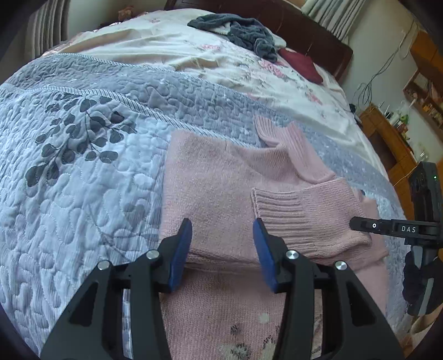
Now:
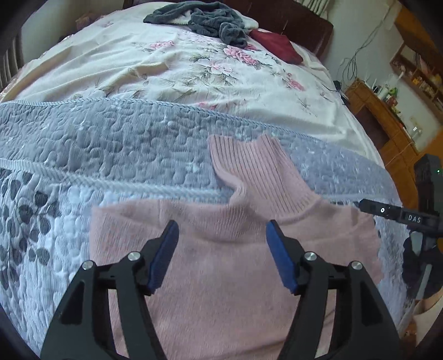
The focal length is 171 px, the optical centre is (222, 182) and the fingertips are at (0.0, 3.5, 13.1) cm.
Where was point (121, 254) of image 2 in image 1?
[199, 159]
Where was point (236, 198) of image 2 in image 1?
[280, 146]
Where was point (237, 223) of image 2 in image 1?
[279, 165]
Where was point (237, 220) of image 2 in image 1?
[280, 163]
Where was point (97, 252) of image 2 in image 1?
[179, 153]
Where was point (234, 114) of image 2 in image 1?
[271, 107]
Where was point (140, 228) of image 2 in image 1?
[216, 147]
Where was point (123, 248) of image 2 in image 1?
[201, 156]
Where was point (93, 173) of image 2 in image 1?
[169, 114]
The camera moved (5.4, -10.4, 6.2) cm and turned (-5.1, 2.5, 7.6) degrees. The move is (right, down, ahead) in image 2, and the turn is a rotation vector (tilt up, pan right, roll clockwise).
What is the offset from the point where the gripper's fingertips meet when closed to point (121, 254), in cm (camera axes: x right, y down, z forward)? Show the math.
In image 1: (199, 159)
Lens distortion: too large to triangulate
Depth ≈ 12.7 cm
Right of the camera ≈ -9.4 cm
Down from the camera ≈ 6.7 cm
From the fingertips = (right, down, depth) - fingertips = (-9.4, 6.7, 12.7) - (0.0, 3.5, 13.1) = (-9.4, 3.2, -0.4) cm
Between the fingers? no
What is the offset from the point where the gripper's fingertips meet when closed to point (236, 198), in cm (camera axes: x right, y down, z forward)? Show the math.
In image 1: (280, 146)
Lens distortion: small
Without the rotation = (280, 146) rotated by (5.1, -2.5, -7.6) degrees = (267, 123)
Parallax in y = 123 - 198 = -75 px
Pixels from centre = 123 - 182 = -59 px
Depth = (focal length × move down - pixels from centre × move ahead) / parallax = (171 × (-10.4) - (-59) × 6.2) / (-75) = (-1778.4 - (-365.8)) / (-75) = -1412.6 / (-75) = 18.8 cm
Right of the camera = (x - centre x) × depth / focal length = (236 - 222) × 18.8 / 171 = 1.5 cm
Down from the camera = (y - centre y) × depth / focal length = (198 - 182) × 18.8 / 171 = 1.8 cm
From the fingertips = (right, down, depth) - fingertips = (1.5, 1.8, 18.8) - (0.0, 3.5, 13.1) = (1.5, -1.7, 5.7) cm
Between the fingers? no
